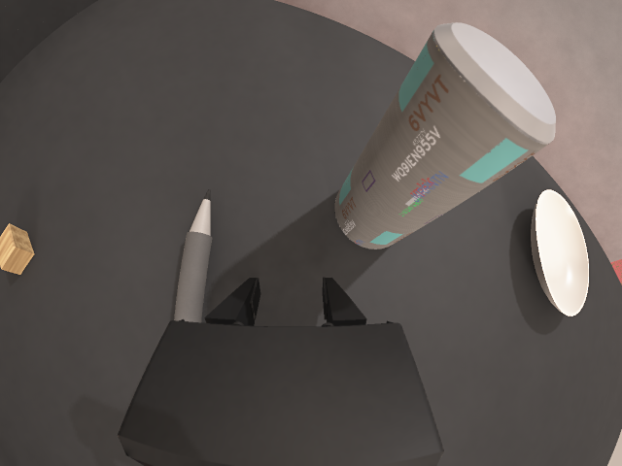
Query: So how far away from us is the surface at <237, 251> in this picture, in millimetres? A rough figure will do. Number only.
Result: 158
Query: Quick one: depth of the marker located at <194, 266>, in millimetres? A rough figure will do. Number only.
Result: 135
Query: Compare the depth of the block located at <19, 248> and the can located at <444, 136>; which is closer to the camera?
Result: can
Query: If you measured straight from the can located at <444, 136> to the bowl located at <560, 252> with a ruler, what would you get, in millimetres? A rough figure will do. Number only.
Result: 294
